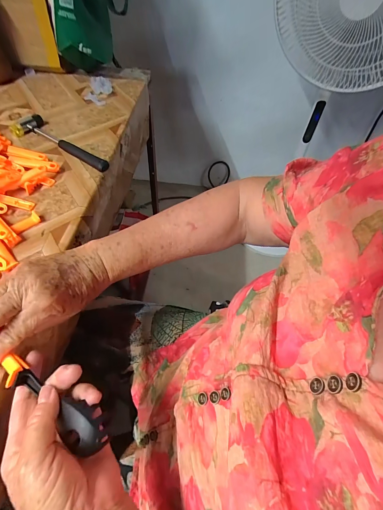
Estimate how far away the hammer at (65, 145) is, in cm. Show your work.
Opposite edges: (12, 125), (109, 166)
True size across the line of sight ~ 19.4 cm
Size in pixels = sqrt((109 - 12)**2 + (166 - 125)**2) = 105 px
Focal length ~ 270 px
Depth = focal length * true size / size in pixels = 270 * 19.4 / 105 = 49.9 cm
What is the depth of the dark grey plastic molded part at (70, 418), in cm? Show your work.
Opposite edges: (26, 369), (96, 453)
True size across the line of sight ~ 9.5 cm
Size in pixels = sqrt((96 - 26)**2 + (453 - 369)**2) = 109 px
Depth = focal length * true size / size in pixels = 270 * 9.5 / 109 = 23.5 cm
